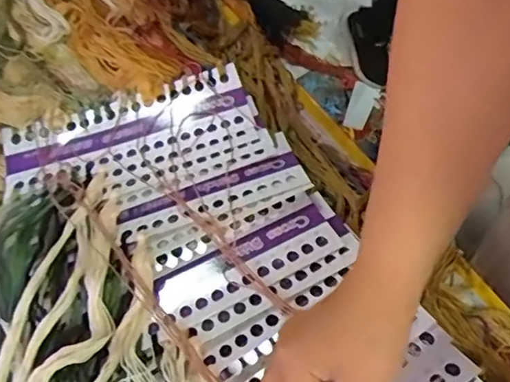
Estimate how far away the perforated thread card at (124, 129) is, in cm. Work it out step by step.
Endpoints: (5, 163), (238, 78)
Physical size ≈ 24.7 cm
Size in the image = √((238 - 5)² + (163 - 78)²) = 248 px
Focal length ≈ 550 px
Distance from the camera = focal length · physical size / size in the image = 550 · 24.7 / 248 = 54.8 cm
